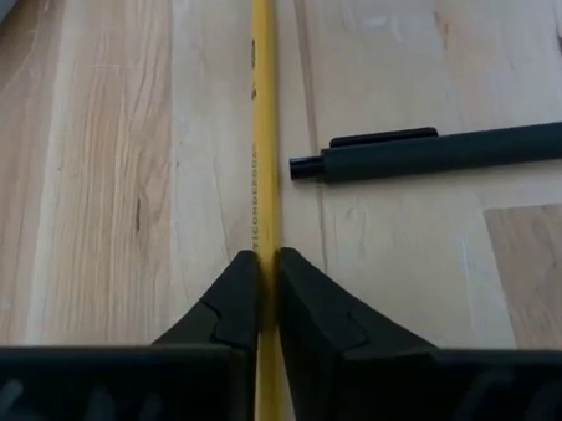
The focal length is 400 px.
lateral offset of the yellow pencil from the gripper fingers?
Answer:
Left: 0.3 centimeters
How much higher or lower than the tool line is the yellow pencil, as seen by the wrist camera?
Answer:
Down: 1.1 centimeters
